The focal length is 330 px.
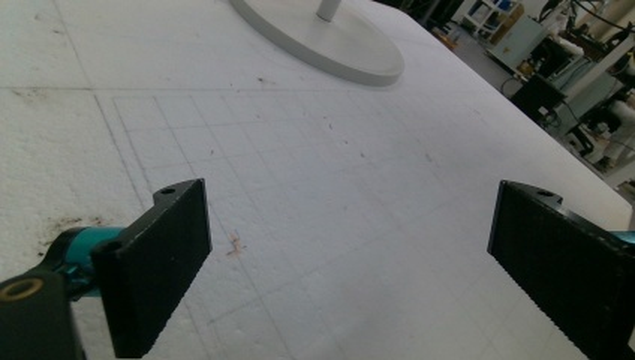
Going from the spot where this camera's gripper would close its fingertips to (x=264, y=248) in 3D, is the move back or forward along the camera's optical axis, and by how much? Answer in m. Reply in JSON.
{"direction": "forward", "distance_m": 0.028}

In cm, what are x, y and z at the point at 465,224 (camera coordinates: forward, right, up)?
(22.7, 10.3, -3.1)

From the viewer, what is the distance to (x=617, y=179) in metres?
2.24

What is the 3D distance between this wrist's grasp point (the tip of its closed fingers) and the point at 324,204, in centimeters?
6.3

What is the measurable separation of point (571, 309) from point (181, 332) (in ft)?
0.35

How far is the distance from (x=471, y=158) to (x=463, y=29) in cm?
406.3

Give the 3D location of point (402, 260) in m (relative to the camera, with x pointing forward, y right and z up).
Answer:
(0.175, 0.045, -0.043)

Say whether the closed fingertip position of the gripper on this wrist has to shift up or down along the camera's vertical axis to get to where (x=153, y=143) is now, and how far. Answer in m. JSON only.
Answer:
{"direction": "up", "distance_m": 0.025}

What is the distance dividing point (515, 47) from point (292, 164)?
4148 millimetres

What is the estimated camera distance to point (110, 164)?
5.28 inches

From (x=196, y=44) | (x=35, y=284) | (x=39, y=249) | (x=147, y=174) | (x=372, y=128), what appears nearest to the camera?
(x=35, y=284)

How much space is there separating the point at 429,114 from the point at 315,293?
254 millimetres

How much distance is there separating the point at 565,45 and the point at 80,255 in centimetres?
421.1

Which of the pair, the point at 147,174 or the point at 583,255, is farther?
the point at 147,174

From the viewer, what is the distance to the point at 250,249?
138mm

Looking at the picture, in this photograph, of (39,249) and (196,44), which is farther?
(196,44)

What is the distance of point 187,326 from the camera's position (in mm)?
108

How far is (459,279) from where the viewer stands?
185mm

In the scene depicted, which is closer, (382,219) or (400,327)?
(400,327)

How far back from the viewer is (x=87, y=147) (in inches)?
5.31

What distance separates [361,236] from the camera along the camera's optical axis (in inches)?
6.81

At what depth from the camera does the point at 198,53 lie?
0.22 meters

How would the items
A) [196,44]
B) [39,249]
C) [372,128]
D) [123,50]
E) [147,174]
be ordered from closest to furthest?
[39,249], [147,174], [123,50], [196,44], [372,128]

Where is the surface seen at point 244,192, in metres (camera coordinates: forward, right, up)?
(0.157, -0.035, -0.006)

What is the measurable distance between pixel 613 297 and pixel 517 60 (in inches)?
165.98

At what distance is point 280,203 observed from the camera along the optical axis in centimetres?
16.3

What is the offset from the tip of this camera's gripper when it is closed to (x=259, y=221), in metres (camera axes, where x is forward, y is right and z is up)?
(0.036, -0.036, -0.011)
